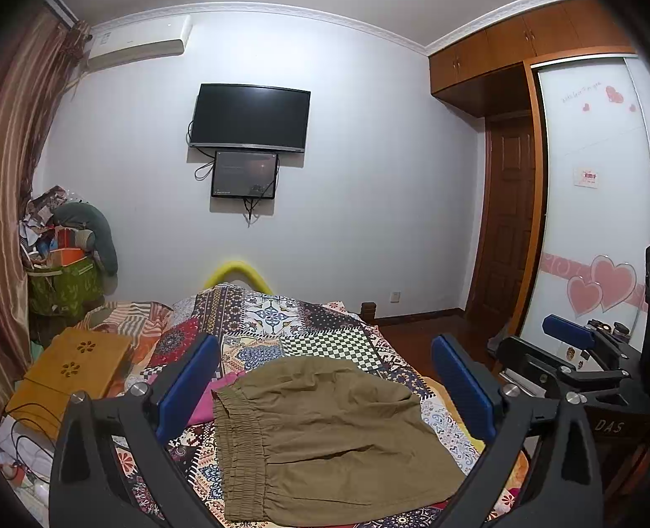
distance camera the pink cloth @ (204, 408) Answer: around 0.42m
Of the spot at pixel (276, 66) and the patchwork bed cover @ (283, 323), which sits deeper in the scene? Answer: the spot at pixel (276, 66)
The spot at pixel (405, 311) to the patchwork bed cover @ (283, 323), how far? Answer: around 1.60m
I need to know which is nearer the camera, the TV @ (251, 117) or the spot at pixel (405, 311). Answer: the TV @ (251, 117)
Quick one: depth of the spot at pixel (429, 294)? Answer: around 2.21m
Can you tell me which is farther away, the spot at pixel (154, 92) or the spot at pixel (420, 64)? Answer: the spot at pixel (420, 64)
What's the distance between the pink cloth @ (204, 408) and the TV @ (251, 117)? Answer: around 1.53m
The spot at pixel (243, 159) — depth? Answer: around 1.40m
